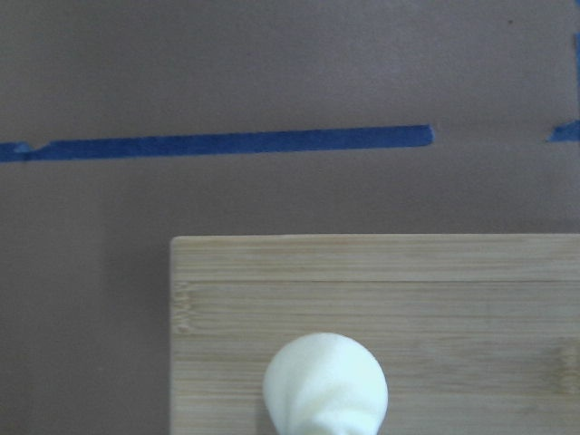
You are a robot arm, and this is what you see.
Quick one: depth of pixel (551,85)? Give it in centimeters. Approximately 19.3 centimeters.
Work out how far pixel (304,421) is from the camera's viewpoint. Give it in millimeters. Its depth is about 137 millimeters.
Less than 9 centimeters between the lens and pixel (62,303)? Nope
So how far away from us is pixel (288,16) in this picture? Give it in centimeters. Looks like 20.4 centimeters.
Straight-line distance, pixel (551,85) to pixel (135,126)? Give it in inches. That's roughly 7.8 inches.
